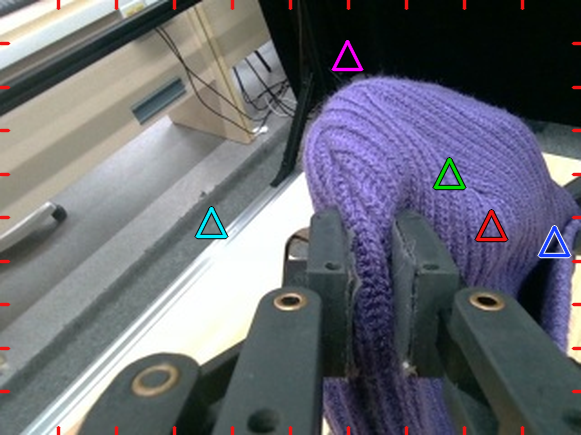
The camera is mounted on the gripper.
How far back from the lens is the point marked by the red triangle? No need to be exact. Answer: 0.12 metres.
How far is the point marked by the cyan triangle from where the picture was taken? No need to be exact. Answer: 1.41 metres.
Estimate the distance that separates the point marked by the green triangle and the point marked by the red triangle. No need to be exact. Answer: 0.02 metres.
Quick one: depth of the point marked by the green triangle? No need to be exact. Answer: 0.12 metres.
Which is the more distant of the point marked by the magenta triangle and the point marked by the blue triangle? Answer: The point marked by the magenta triangle.
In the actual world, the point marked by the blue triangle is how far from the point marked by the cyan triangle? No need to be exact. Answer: 1.30 metres.
